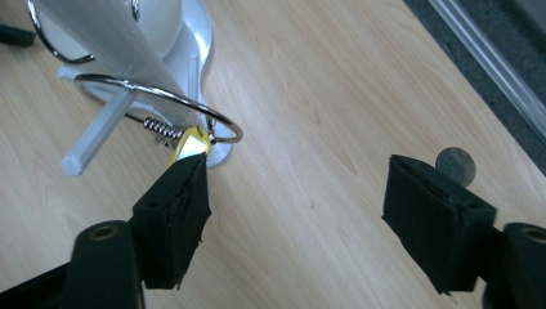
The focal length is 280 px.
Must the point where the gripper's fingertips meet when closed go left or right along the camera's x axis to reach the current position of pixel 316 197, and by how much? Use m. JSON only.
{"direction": "right", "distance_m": 0.040}

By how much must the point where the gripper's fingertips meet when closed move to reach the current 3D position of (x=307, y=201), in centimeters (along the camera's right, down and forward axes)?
(3.0, 4.3, 19.6)

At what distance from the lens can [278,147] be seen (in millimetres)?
316

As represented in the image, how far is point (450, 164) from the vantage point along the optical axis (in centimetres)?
33.0

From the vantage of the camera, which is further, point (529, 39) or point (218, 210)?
point (529, 39)

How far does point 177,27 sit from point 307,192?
214 millimetres

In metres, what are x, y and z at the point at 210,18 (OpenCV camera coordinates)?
(-0.074, -0.164, 0.334)

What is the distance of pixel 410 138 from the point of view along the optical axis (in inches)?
12.95

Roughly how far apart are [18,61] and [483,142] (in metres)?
0.55

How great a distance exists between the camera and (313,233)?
304 mm

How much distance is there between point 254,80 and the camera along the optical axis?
32.7cm

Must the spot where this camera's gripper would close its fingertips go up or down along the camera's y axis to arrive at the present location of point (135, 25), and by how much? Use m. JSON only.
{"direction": "up", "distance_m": 0.054}

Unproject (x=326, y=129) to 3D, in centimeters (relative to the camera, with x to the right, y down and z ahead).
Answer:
(6.3, -3.0, 32.3)

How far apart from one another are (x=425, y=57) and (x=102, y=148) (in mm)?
396

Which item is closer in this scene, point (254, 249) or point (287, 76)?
point (254, 249)

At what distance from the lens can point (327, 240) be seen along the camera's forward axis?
0.30 m

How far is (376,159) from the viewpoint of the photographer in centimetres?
32.2

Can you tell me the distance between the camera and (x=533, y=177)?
333 millimetres

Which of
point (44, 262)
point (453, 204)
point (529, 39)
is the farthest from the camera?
point (529, 39)

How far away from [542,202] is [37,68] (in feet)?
1.98

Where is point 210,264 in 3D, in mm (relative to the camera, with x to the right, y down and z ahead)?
(-64, 114, 292)

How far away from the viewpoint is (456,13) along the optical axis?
1.04 meters

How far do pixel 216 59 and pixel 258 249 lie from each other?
0.22 m

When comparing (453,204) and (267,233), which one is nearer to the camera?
(453,204)

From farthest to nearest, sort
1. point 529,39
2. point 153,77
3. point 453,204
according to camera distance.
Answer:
point 529,39, point 153,77, point 453,204

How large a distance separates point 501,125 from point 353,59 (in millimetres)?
200

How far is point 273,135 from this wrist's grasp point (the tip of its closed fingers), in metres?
0.21
